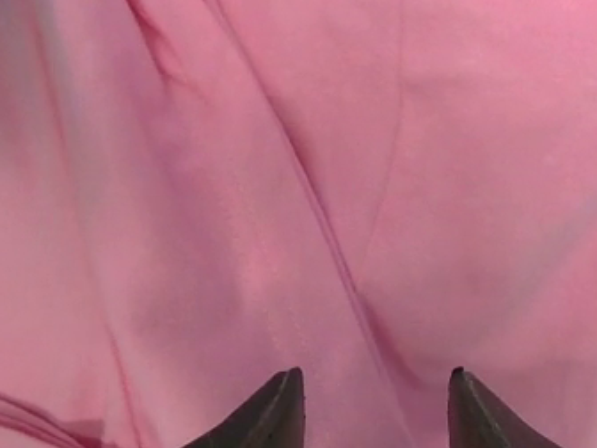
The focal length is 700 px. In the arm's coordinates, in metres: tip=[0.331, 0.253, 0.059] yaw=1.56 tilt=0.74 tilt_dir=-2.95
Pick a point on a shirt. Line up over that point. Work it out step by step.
Shirt: at (331, 82)
Where the gripper would land: (400, 353)
Error right in the picture ≈ -0.017 m
Error up in the picture ≈ 0.069 m
Picture right, in the arm's axes = (cos(yaw), sin(yaw)) = (cos(1.56), sin(1.56)) = (0.011, 1.000)
Picture up, in the arm's axes = (-sin(yaw), cos(yaw)) = (-1.000, 0.011)
Move = error right * picture right + error up * picture up = -0.017 * (0.011, 1.000) + 0.069 * (-1.000, 0.011) = (-0.069, -0.016) m
Goal = tip + move = (0.331, 0.253) + (-0.069, -0.016) = (0.262, 0.237) m
Distance to move = sqrt((-0.069)^2 + (-0.016)^2) = 0.071 m
Lined up before the move (within 0.02 m)? 0.071 >= 0.02, so no
